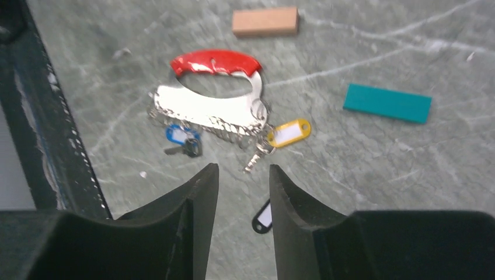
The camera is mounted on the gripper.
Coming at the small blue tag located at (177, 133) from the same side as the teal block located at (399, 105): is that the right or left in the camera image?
right
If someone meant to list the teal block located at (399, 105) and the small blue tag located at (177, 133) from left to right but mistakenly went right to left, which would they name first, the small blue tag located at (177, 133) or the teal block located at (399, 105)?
the teal block
